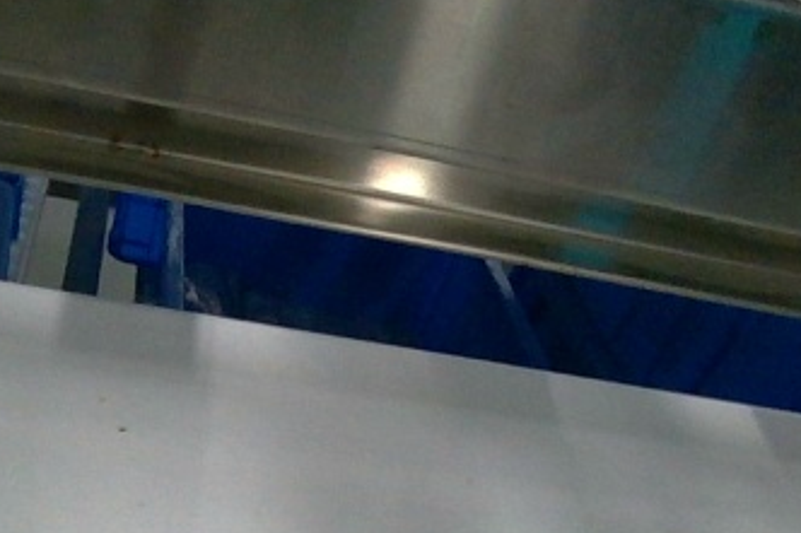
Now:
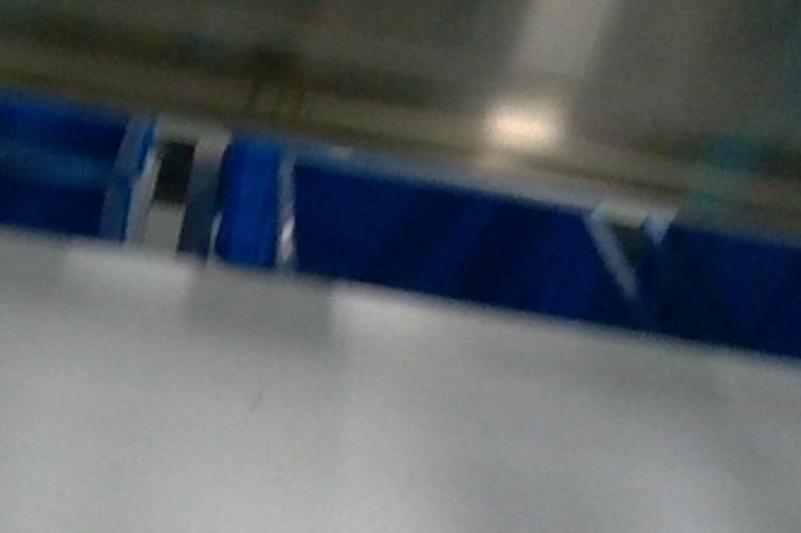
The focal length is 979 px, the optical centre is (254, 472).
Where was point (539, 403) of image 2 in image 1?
[389, 429]
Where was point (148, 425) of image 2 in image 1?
[18, 459]
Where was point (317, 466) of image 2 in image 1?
[179, 495]
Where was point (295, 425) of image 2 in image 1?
[160, 456]
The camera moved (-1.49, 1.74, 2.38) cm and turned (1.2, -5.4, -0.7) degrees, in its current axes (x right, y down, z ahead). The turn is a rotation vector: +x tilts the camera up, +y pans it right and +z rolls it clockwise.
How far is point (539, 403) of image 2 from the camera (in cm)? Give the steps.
In image 1: (389, 429)
Lens distortion: small
Corrected for the turn = (389, 429) rotated by (-1.2, 5.4, 0.7) degrees = (485, 451)
Shift in x = 485 - 539 = -54 px
Pixels from centre = 485 - 254 = 231 px
Depth = (focal length * move right - pixels from centre * move ahead) / shift = (979 * (-1.49) - 231 * 2.38) / (-54) = (-1458.71 - 549.78) / (-54) = -2008.49 / (-54) = 37.2 cm
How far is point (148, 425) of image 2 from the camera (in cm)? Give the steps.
In image 1: (18, 459)
Lens distortion: small
Corrected for the turn = (18, 459) rotated by (-1.2, 5.4, 0.7) degrees = (114, 477)
Shift in y = 477 - 425 = 52 px
Pixels from centre = 477 - 472 = 5 px
Depth = (focal length * move down - pixels from centre * move ahead) / shift = (979 * 1.74 - 5 * 2.38) / 52 = (1703.46 - 11.9) / 52 = 1691.56 / 52 = 32.5 cm
